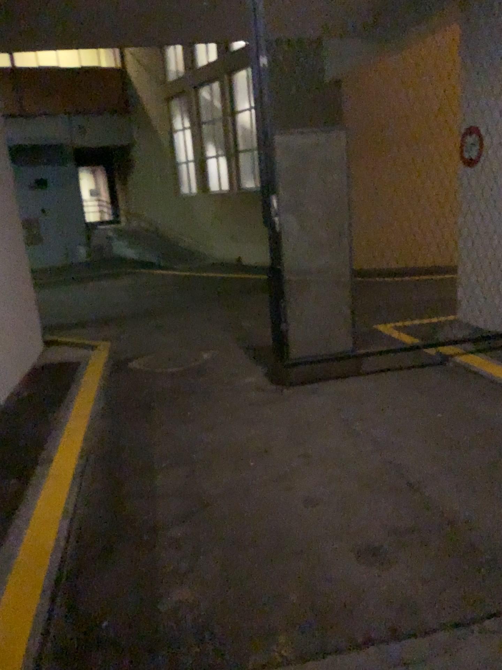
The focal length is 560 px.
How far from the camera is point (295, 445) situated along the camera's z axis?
353 centimetres

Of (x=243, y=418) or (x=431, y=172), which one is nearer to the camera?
(x=243, y=418)

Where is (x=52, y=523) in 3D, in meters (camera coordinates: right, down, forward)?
(-0.97, 0.96, 2.73)

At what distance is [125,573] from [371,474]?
1.40m

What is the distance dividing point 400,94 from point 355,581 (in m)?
3.65

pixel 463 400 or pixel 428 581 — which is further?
pixel 463 400

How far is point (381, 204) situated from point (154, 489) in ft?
9.51

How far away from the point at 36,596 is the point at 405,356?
364 centimetres

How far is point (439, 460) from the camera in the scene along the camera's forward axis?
3.13 metres

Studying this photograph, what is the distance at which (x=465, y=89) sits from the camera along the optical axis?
4.43 m

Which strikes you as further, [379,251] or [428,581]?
[379,251]

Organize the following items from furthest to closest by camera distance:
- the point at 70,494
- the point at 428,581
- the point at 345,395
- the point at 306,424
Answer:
the point at 345,395 → the point at 306,424 → the point at 70,494 → the point at 428,581

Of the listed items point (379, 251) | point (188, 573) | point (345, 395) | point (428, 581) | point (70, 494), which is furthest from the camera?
point (379, 251)

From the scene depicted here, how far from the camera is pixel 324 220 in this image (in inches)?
174

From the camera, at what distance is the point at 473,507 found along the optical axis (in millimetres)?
2646

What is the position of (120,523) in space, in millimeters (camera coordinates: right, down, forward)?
(-651, 983, 2803)

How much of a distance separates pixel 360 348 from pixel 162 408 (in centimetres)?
175

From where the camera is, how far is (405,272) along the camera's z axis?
4695mm

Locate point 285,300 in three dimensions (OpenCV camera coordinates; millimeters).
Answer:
(285, -216, 4520)

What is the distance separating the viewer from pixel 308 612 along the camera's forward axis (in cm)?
207

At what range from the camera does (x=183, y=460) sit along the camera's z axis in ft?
11.3

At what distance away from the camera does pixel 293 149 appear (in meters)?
4.26

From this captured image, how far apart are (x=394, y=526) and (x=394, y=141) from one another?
3080 mm
